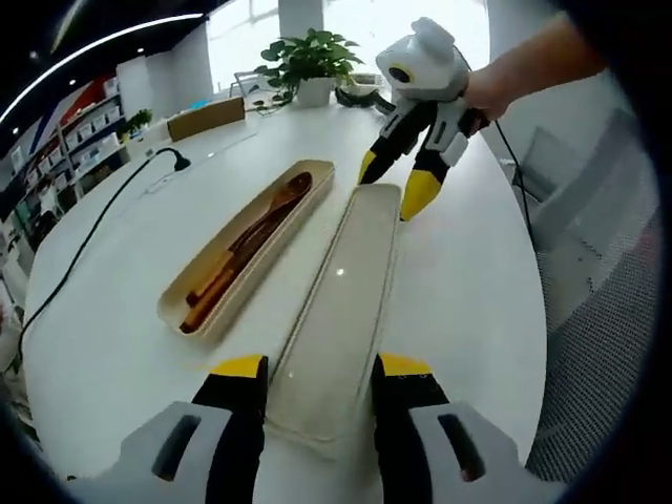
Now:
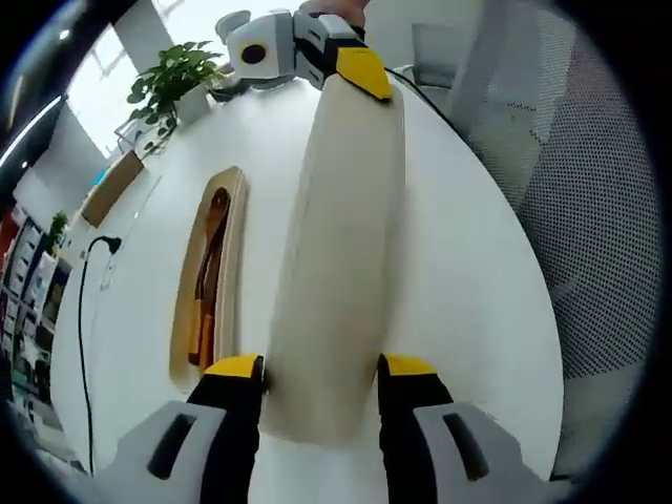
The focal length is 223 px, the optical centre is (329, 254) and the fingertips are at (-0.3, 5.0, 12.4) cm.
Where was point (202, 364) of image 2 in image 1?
[197, 308]
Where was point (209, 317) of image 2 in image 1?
[231, 272]
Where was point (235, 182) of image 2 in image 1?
[324, 175]
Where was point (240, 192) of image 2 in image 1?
[323, 187]
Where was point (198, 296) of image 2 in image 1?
[233, 249]
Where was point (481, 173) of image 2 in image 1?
[533, 279]
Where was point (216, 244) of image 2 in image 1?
[276, 217]
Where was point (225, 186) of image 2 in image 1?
[312, 173]
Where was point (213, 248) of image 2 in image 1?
[271, 218]
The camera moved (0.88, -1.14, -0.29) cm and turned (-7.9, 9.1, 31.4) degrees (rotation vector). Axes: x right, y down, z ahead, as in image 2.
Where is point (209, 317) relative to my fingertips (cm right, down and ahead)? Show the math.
Match in image 1: (231, 272)
Lens distortion: too large to triangulate
Estimated depth: about 15.0 cm
Right of the camera: about -9.3 cm
Down from the camera: about 4.9 cm
Offset = (right, down, depth) - fingertips = (-9.3, 4.9, 15.0) - (-0.3, 5.0, 12.4) = (-9.0, -0.1, 2.6) cm
Between the fingers? no
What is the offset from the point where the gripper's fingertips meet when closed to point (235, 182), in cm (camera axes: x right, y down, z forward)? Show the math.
Match in image 1: (324, 175)
Lens distortion: too large to triangulate
Estimated depth: about 22.5 cm
Right of the camera: about -10.5 cm
Down from the camera: about -8.1 cm
Offset = (right, down, depth) - fingertips = (-10.5, -8.1, 22.5) - (-0.3, 5.0, 12.4) = (-10.2, -13.1, 10.1) cm
Between the fingers? no
